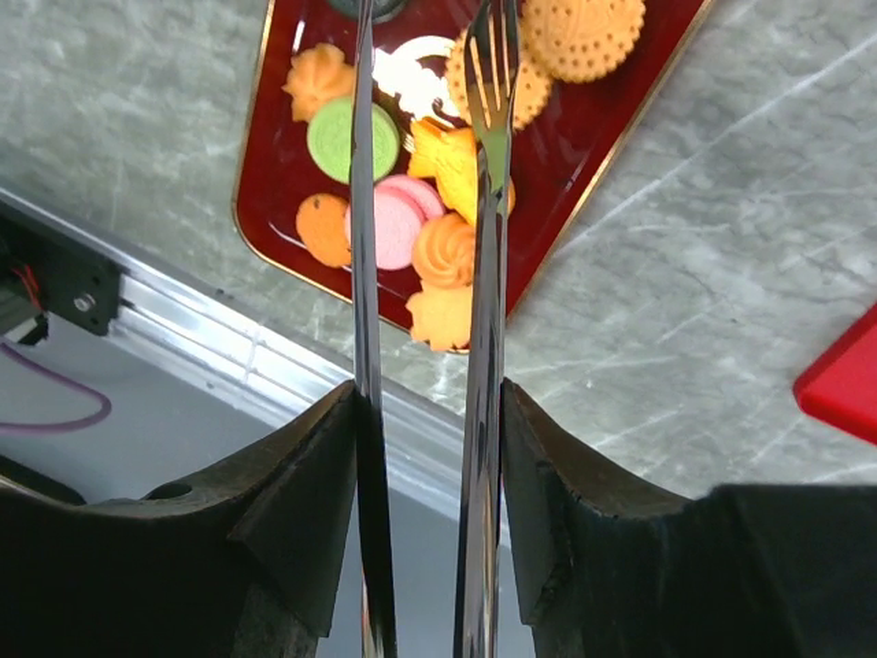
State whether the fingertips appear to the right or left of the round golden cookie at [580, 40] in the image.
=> Left.
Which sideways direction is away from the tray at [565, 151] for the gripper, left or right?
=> Left.
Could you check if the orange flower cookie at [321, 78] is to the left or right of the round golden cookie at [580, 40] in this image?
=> Left.
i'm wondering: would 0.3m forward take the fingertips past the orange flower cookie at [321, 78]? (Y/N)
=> Y.
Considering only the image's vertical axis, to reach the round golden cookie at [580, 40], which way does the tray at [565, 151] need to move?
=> Up.
